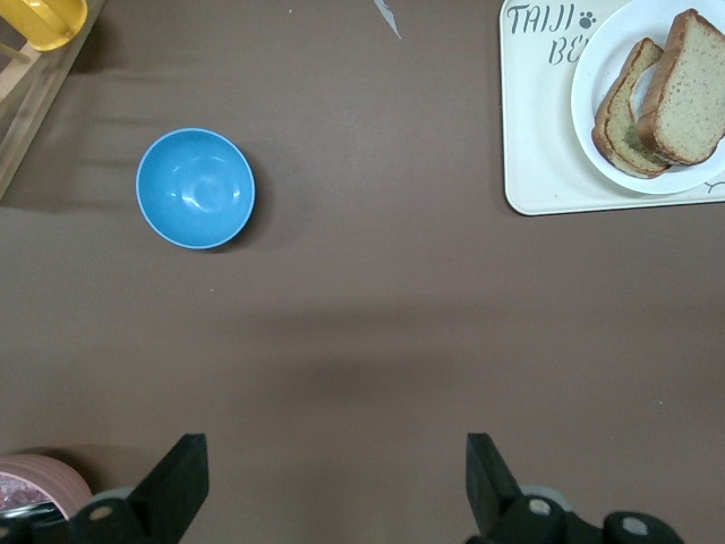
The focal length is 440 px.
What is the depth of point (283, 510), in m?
0.604
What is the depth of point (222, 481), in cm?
59.7
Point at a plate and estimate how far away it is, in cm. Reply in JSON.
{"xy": [640, 19], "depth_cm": 51.9}
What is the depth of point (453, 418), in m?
0.587
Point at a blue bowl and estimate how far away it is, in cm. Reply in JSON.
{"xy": [195, 180], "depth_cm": 53.0}
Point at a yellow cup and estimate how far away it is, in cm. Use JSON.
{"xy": [49, 23], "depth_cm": 44.0}
